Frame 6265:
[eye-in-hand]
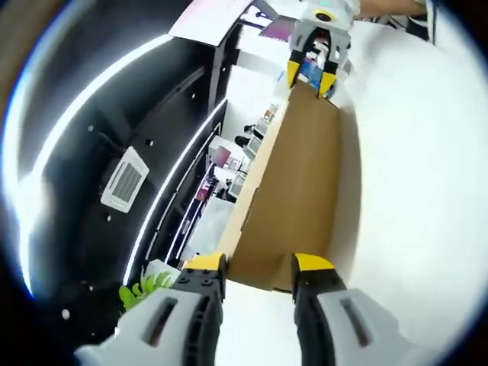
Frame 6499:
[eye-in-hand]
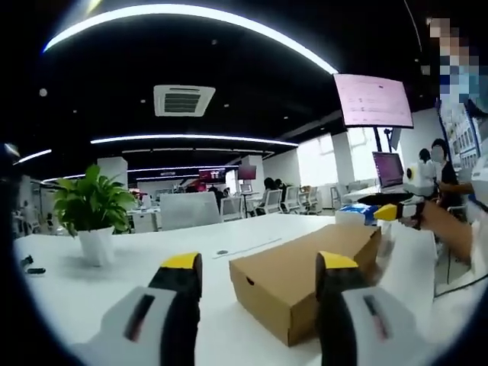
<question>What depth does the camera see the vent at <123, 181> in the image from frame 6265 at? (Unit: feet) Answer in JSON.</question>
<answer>{"estimate_ft": 6.1}</answer>
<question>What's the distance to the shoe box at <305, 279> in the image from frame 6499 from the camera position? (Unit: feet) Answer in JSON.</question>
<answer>{"estimate_ft": 0.6}</answer>
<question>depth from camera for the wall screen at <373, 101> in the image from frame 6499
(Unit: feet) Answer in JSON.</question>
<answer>{"estimate_ft": 2.3}</answer>
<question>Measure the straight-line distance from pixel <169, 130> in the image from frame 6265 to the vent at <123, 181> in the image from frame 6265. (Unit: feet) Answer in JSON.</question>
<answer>{"estimate_ft": 4.9}</answer>
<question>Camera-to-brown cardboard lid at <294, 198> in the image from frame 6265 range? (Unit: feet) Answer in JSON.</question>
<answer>{"estimate_ft": 0.5}</answer>
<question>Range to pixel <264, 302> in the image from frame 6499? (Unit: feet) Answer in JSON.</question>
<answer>{"estimate_ft": 0.5}</answer>
